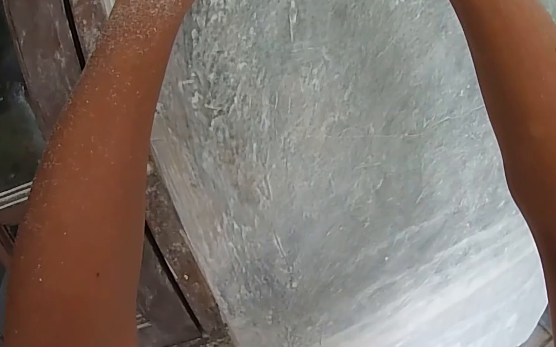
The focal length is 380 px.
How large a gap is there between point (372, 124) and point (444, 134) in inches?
4.54

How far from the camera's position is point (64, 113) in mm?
182

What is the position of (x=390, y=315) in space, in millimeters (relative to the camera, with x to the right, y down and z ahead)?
(184, 240, 585)

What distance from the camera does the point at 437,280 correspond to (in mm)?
589

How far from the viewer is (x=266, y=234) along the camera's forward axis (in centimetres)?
41.6

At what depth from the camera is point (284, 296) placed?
47.2cm

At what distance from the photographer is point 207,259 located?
0.405 m

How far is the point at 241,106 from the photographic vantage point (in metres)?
0.338

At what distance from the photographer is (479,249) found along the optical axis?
0.596 m

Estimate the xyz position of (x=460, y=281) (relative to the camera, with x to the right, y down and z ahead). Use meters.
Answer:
(0.332, 0.207, 0.625)

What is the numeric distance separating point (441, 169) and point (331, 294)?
22.5 cm

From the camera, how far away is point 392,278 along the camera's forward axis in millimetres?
536

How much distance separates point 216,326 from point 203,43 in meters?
0.386

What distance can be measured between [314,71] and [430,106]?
0.159 metres

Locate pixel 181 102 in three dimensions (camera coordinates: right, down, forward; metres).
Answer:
(-0.084, -0.060, 0.317)

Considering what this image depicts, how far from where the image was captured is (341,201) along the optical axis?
431mm

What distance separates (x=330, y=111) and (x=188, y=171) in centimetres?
15.1
